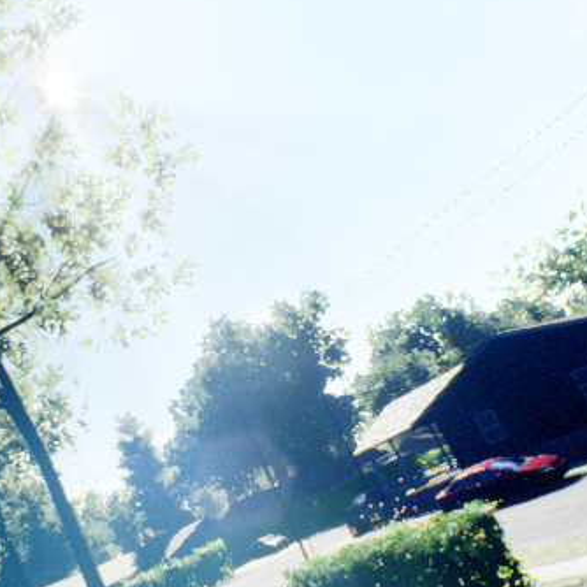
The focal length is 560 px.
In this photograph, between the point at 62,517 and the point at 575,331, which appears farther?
the point at 575,331

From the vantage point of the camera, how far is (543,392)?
28216mm

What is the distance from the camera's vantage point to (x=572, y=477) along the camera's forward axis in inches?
849

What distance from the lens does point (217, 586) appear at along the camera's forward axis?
38.0 metres

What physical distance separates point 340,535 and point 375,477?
2327 centimetres

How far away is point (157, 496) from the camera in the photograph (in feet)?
238

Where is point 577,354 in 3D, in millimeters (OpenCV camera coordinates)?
(12389, 3059, 27390)

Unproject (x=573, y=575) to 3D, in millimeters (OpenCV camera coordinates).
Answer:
(4925, 5083, 10159)

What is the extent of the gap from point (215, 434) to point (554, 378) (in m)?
54.0

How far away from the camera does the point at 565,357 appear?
90.9ft

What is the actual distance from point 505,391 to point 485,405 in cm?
121

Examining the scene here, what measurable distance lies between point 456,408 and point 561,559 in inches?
778

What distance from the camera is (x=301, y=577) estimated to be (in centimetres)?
1258

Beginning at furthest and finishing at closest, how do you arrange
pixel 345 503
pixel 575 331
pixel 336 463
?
pixel 336 463, pixel 345 503, pixel 575 331

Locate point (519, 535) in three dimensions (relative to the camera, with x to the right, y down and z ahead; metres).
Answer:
(6.12, 6.74, 15.66)

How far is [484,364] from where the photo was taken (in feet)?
98.4

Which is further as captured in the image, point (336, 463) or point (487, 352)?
point (336, 463)

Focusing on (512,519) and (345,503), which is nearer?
(512,519)

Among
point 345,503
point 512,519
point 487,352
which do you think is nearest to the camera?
point 512,519

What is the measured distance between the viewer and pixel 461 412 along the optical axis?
101 ft

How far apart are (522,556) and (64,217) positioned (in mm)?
16706

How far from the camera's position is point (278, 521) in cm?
6068

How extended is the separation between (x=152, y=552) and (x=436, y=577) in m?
54.0
